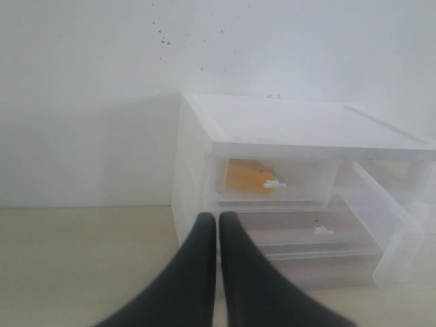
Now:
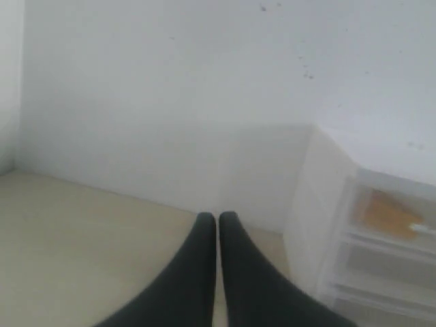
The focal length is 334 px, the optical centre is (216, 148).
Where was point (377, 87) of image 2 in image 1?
[231, 49]
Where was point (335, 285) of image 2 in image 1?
hidden
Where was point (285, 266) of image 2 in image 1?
[174, 236]
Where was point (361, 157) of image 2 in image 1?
[216, 127]
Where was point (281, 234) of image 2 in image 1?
[169, 204]
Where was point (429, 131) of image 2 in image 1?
[283, 85]
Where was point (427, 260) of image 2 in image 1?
[285, 207]
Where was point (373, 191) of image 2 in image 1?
[230, 158]
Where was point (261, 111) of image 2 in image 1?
[122, 86]
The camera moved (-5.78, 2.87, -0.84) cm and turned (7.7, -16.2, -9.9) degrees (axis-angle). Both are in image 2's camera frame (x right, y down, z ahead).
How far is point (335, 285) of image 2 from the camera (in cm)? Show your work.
Match in image 1: hidden, so can't triangulate
Depth ≈ 40.0 cm
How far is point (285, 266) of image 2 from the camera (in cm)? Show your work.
Match in image 1: (174, 236)
Lens distortion: small
Corrected for the turn = (174, 236) rotated by (-7.7, 16.2, 9.9) degrees = (250, 285)
Shift in x = 250 − 285 = -35 px
Pixels from centre = 250 − 216 = 34 px
Depth = (focal length × move right − pixels from centre × move ahead) ÷ shift = (334 × (-5.78) − 34 × (-0.84)) ÷ (-35) = (-1930.52 − (-28.56)) ÷ (-35) = -1901.96 ÷ (-35) = 54.3 cm
